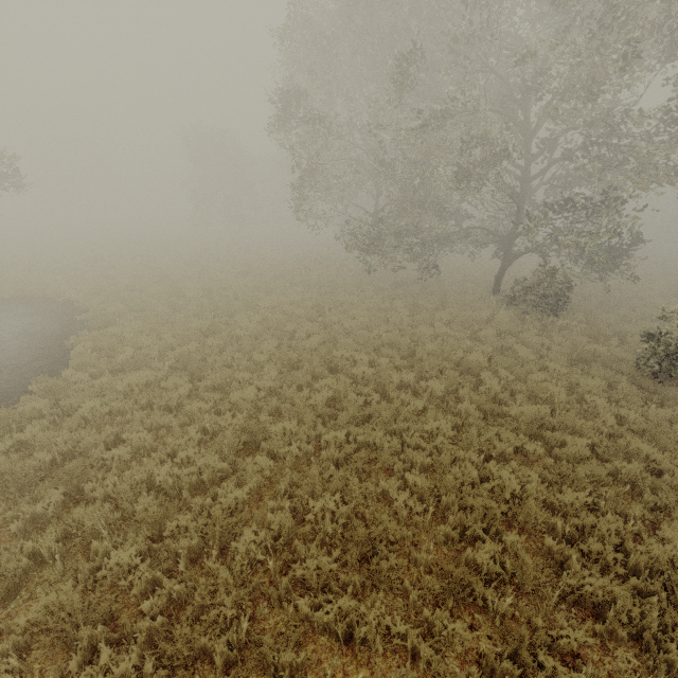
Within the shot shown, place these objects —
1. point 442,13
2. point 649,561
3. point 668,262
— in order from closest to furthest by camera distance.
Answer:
point 649,561 < point 442,13 < point 668,262

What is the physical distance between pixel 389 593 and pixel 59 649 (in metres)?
3.95

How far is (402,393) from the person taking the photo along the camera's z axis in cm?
885

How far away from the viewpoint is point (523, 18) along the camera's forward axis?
14719mm

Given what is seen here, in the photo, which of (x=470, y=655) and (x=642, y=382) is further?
(x=642, y=382)

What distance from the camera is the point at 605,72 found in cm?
1165

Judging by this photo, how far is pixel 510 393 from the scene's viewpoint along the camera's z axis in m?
9.48

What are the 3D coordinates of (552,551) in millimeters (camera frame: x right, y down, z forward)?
(3203, 3187, 5086)

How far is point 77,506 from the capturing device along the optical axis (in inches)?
206

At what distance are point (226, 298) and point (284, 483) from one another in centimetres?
1223

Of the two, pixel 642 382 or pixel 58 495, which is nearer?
pixel 58 495

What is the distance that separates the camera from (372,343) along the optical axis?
481 inches

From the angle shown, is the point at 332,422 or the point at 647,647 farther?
the point at 332,422

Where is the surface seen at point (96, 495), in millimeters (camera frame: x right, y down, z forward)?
(-3936, 2541, 5512)

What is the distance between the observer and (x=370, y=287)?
752 inches

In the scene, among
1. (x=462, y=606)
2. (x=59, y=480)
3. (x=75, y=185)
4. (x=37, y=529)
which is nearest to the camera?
(x=462, y=606)

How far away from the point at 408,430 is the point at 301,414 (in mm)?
2482

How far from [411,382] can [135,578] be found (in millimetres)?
7124

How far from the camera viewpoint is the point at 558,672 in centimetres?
362

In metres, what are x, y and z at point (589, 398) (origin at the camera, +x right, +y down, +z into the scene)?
(6.33, 1.51, 8.57)
